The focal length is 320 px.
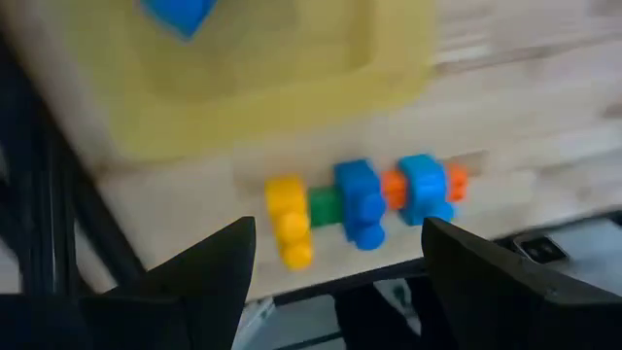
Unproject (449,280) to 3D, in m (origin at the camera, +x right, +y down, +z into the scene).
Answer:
(0.038, 0.029, 0.088)

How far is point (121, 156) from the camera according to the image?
25.3 centimetres

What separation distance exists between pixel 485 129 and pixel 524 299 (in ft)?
0.910

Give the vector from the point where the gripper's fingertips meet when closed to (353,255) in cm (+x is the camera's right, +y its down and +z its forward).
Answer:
(3.6, 6.9, 24.9)

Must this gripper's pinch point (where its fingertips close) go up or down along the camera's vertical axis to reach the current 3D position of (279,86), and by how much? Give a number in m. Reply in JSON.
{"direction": "up", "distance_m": 0.090}

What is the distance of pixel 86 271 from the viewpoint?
0.296 metres

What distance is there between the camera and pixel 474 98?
28.0 centimetres

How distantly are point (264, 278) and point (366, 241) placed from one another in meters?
0.144

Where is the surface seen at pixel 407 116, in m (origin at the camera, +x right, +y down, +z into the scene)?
(0.084, -0.054, 0.278)

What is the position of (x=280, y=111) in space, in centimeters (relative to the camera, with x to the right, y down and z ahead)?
(-2.7, -5.4, 25.6)

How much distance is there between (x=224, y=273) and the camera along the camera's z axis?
3.02 inches

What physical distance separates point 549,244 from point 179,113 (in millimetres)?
435

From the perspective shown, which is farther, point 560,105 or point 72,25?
point 560,105

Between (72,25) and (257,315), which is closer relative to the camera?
(72,25)

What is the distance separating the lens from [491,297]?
0.233 ft

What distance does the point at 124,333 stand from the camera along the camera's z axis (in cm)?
4.3

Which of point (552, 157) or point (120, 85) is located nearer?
point (120, 85)

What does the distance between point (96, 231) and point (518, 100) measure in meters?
0.398

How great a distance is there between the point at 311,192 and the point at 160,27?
17.5 cm

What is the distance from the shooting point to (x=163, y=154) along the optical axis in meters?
0.258

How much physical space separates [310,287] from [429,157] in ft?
0.667

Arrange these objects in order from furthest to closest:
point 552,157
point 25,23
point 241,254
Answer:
point 552,157
point 25,23
point 241,254

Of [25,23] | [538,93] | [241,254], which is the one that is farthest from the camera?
[538,93]

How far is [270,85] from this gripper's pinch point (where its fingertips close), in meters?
0.167

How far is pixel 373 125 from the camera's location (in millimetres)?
278

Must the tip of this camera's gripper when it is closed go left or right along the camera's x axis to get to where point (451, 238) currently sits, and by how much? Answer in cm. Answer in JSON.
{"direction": "right", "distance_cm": 2.8}

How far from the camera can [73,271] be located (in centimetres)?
21.7
